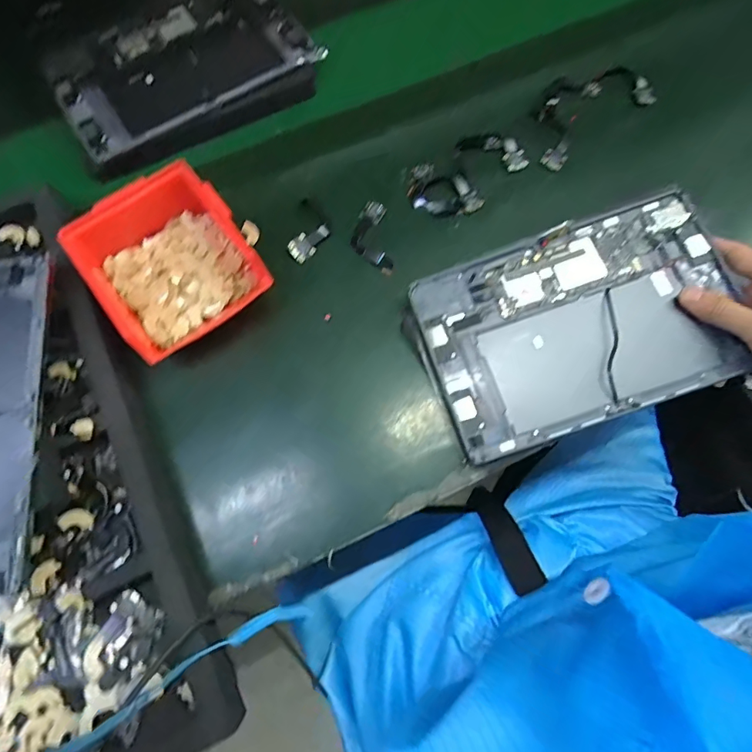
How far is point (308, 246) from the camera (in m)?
0.447
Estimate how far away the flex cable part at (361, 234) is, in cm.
45.5
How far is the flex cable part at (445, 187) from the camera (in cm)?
46.2
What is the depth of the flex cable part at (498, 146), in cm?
47.4
